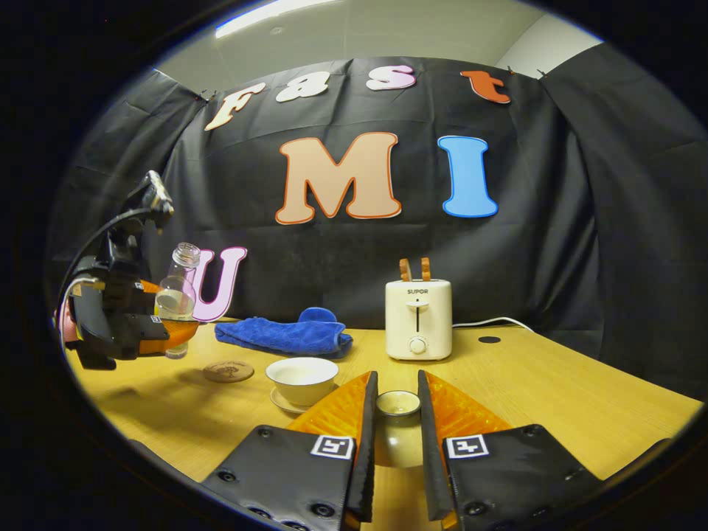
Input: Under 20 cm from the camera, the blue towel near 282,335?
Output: no
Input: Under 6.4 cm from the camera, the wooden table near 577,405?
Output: no
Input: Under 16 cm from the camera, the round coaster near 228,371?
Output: no
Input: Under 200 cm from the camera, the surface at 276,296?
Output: yes
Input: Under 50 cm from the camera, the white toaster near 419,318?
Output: yes
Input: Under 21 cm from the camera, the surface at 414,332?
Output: no
